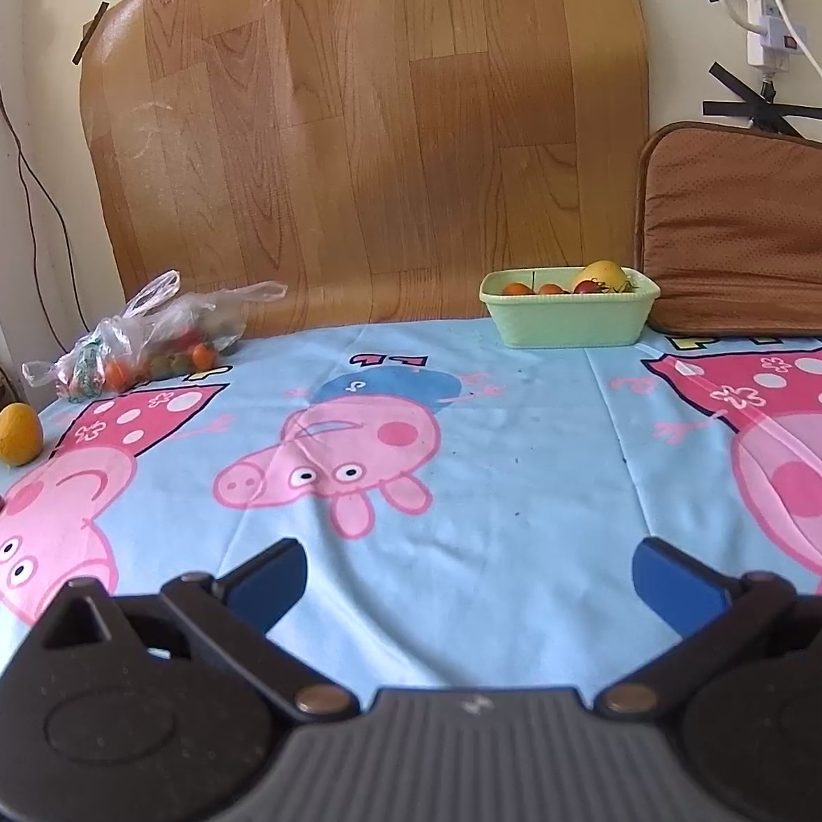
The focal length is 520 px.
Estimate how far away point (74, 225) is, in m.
0.593
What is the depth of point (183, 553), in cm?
26.9
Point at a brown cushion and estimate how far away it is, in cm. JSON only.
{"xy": [764, 233], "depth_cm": 54.7}
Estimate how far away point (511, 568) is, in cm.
24.8
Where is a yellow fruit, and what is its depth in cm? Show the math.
Location: (609, 274)
Opposite edges: (576, 276), (626, 276)
Apparent span = 626 − 576 = 50 px
Actual span ≈ 5.4 cm
Distance = focal length × actual span / apparent span = 520 × 5.4 / 50 = 56.2 cm
